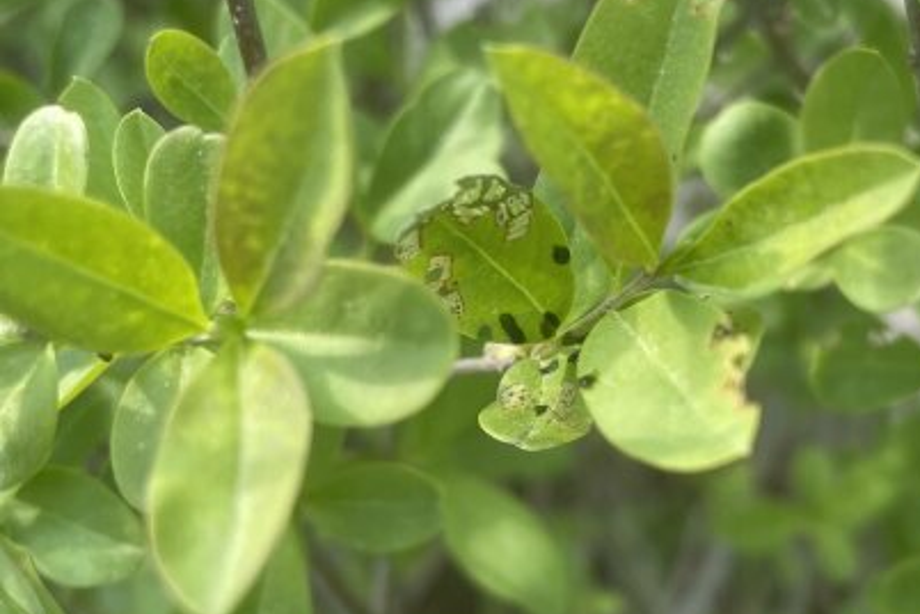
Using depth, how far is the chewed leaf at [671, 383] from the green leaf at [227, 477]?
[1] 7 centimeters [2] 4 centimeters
1
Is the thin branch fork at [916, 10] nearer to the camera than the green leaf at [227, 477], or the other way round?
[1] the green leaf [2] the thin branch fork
1
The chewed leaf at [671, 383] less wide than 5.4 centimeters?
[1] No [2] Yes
2
